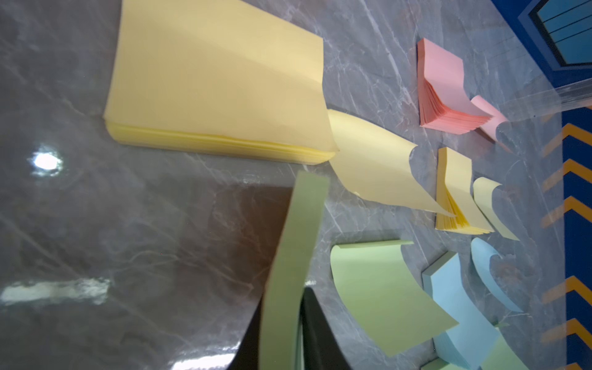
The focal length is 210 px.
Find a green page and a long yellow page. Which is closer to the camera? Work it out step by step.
Green page: at (379, 281), depth: about 14.9 cm
Long yellow page: at (219, 70), depth: about 10.0 cm
Depths: 10.0 < 14.9
Closer to the camera: long yellow page
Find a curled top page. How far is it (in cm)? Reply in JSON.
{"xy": [371, 166], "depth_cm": 15.2}
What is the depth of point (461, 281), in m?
0.21
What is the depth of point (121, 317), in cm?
8.8
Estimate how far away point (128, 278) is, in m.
0.09
